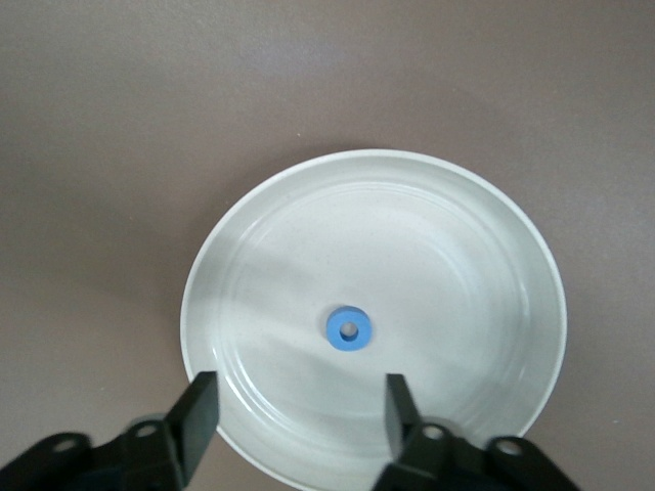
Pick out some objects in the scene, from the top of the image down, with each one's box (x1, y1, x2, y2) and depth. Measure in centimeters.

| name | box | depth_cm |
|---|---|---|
| white plate | [181, 149, 566, 491] | 21.6 |
| blue ring | [326, 306, 372, 351] | 22.0 |

